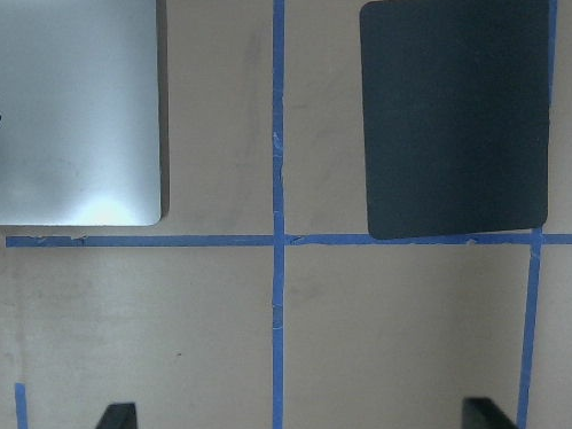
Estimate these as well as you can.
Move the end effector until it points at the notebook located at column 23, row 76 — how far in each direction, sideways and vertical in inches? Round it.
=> Move the gripper 8 in left and 6 in up.
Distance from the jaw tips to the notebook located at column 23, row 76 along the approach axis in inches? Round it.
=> The notebook located at column 23, row 76 is 12 in ahead.
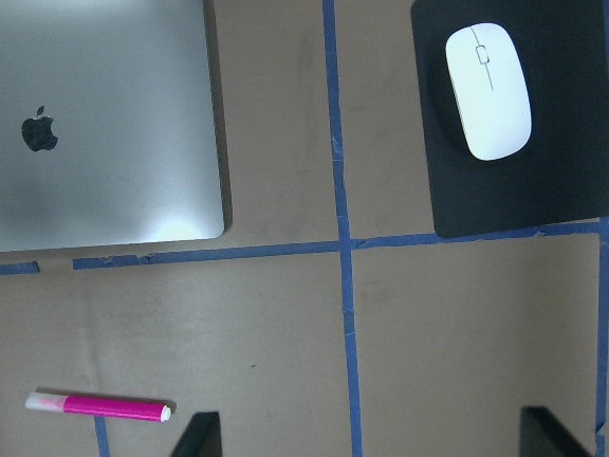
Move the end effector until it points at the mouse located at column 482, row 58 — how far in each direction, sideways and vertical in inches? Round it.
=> Move the gripper 4 in right and 7 in up.
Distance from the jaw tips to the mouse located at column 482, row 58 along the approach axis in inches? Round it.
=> The mouse located at column 482, row 58 is 10 in ahead.
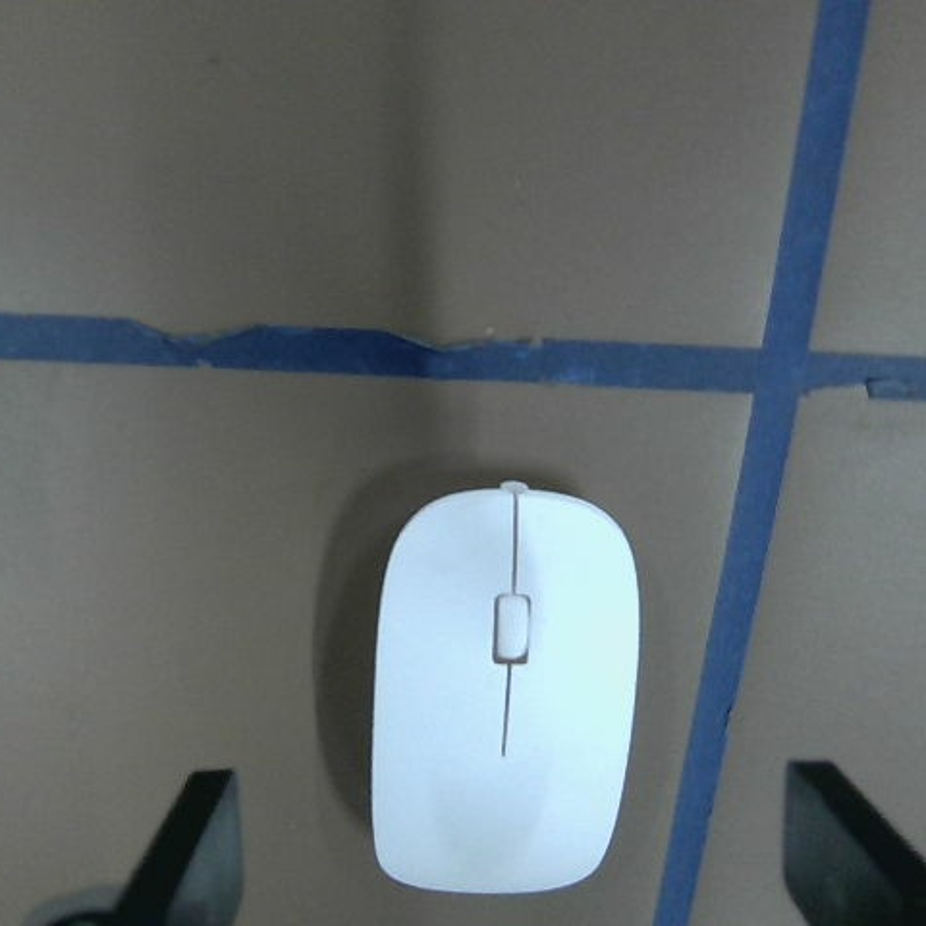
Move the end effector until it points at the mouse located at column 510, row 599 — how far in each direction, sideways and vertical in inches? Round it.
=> Move the gripper 0 in right and 1 in up.
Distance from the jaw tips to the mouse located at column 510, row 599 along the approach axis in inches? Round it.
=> The mouse located at column 510, row 599 is 1 in ahead.
